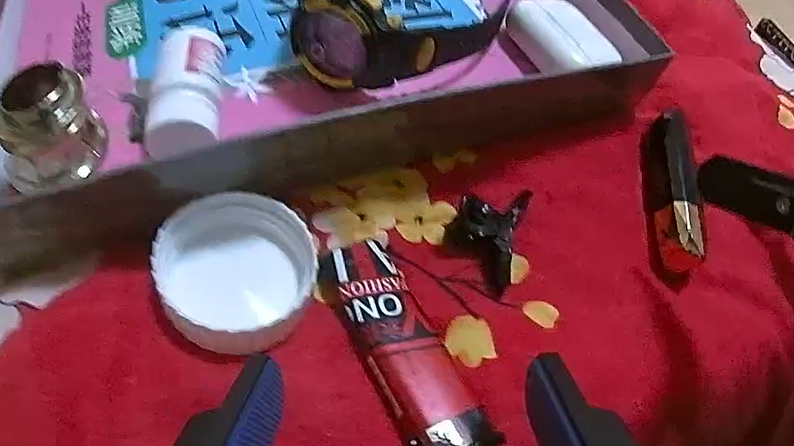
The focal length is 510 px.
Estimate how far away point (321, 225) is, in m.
0.173
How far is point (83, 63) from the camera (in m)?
0.179
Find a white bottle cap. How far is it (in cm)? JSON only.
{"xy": [230, 271], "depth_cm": 15.0}
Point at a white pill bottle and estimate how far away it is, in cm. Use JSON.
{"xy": [184, 92], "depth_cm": 15.0}
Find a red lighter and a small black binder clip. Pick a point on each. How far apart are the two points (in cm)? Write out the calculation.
Red lighter: at (404, 356), depth ≈ 14.3 cm
Small black binder clip: at (490, 224), depth ≈ 17.6 cm
Gap across the image ≈ 4.8 cm
Depth gap = 17.6 - 14.3 = 3.3 cm
Distance = √(gap across the image² + depth gap²) = √(4.8² + 3.3²) = 5.8 cm
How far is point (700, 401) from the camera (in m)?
0.161
